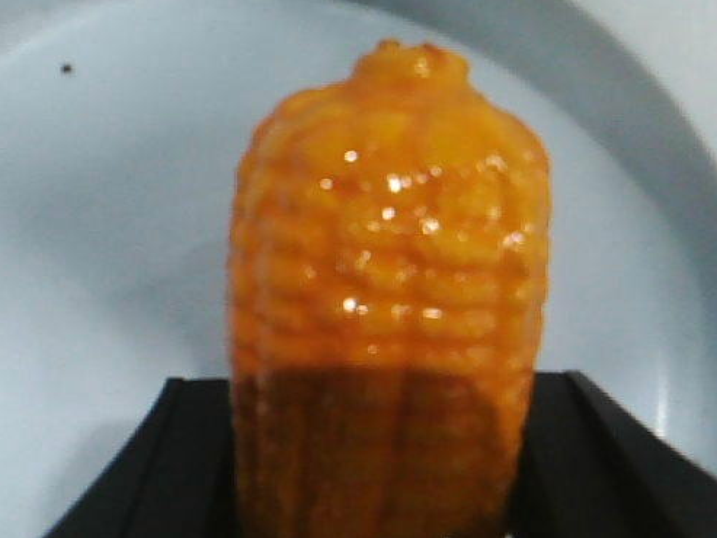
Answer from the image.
| the corn at pixel column 389, row 253 range from camera | 80 millimeters |
